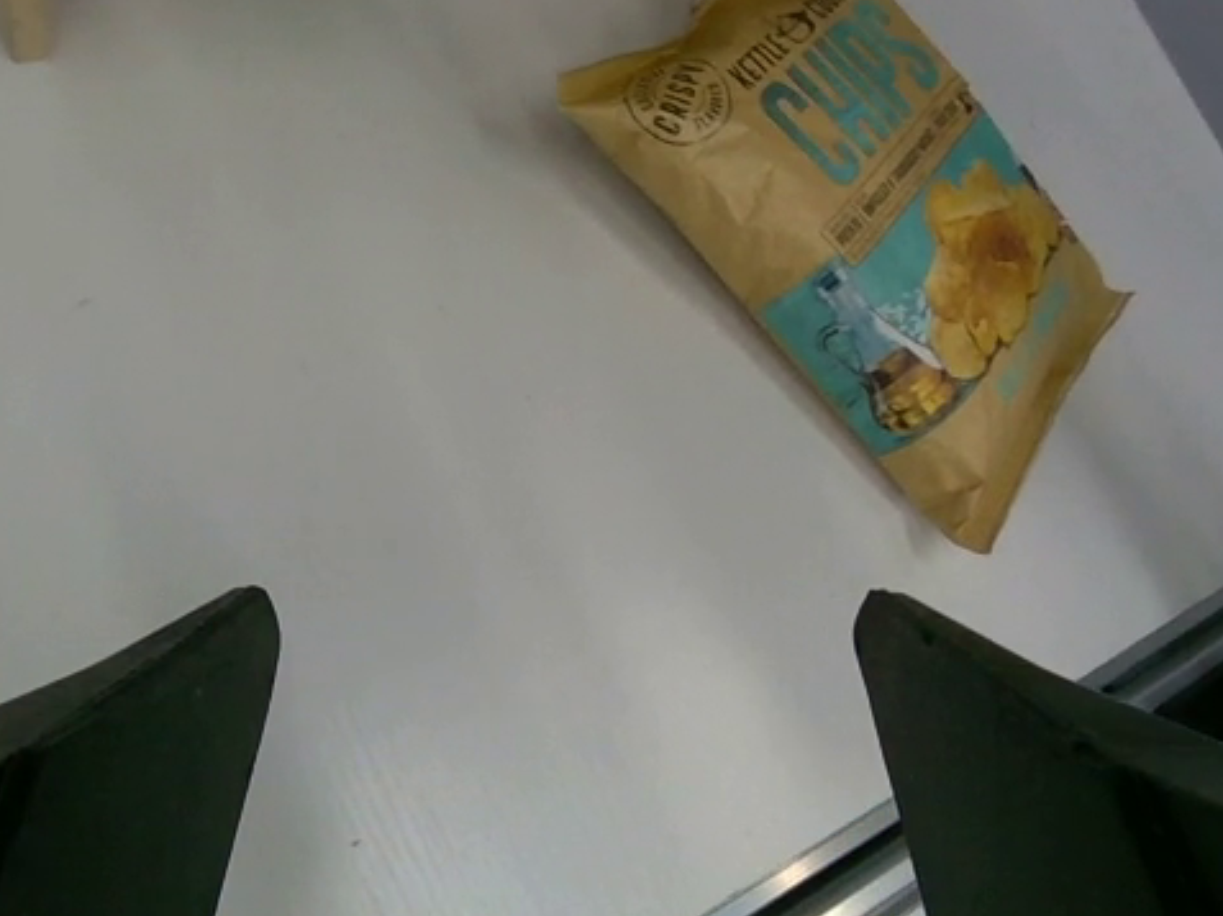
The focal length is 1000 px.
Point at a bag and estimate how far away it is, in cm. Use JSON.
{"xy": [801, 132], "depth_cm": 42.2}
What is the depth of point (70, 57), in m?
0.394
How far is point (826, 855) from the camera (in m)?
0.406
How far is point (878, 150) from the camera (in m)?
0.437
